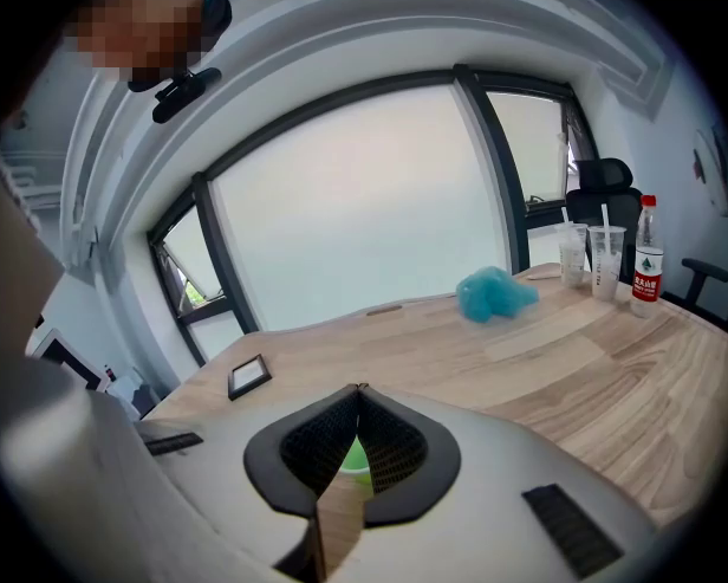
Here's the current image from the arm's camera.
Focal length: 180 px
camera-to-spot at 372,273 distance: 92.1 cm
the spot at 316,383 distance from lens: 31.7 cm
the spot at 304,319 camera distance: 105.0 cm
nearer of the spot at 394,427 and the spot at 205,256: the spot at 394,427
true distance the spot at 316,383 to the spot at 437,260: 79.7 cm
